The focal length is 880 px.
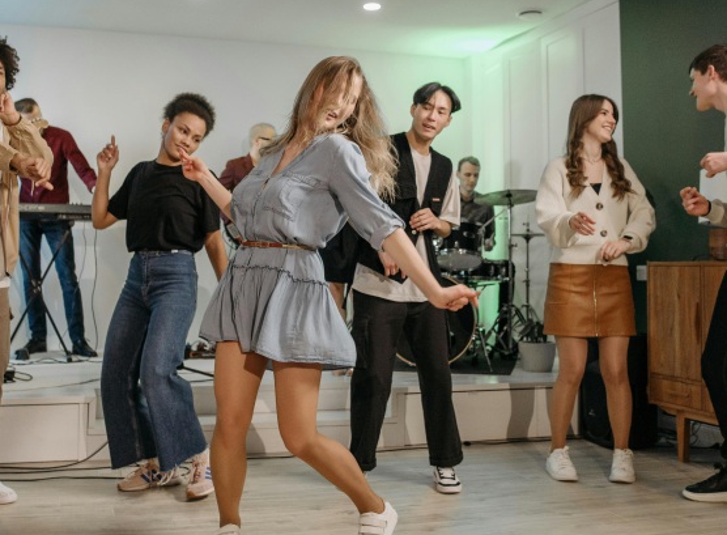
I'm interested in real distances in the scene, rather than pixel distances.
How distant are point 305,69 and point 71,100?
1899 mm

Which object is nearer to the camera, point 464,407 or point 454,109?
point 454,109

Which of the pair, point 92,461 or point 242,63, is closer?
point 92,461

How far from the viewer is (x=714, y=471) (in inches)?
151

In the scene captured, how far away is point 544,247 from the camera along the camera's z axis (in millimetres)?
6501

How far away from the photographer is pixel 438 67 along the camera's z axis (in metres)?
7.69

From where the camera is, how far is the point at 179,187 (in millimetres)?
3244

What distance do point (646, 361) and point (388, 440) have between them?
4.44ft

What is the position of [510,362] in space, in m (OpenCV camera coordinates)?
(0.94, 0.61, 5.62)

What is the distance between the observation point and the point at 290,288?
2.28 meters

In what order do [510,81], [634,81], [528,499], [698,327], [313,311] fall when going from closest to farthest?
[313,311] < [528,499] < [698,327] < [634,81] < [510,81]

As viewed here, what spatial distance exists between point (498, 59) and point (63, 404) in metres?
4.76

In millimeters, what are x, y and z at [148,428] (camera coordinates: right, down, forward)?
(-816, 610, 3317)

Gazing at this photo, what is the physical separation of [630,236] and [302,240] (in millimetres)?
1890

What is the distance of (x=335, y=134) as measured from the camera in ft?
7.63

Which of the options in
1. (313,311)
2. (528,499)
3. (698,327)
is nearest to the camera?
(313,311)

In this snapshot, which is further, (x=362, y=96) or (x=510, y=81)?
(x=510, y=81)

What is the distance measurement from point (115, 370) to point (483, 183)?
191 inches

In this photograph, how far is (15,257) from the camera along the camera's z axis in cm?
311

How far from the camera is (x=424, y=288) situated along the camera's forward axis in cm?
213

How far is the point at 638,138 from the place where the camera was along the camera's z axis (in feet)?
18.0

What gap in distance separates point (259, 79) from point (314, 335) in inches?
209

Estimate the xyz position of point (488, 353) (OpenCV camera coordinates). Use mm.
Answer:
(861, 595, 6058)
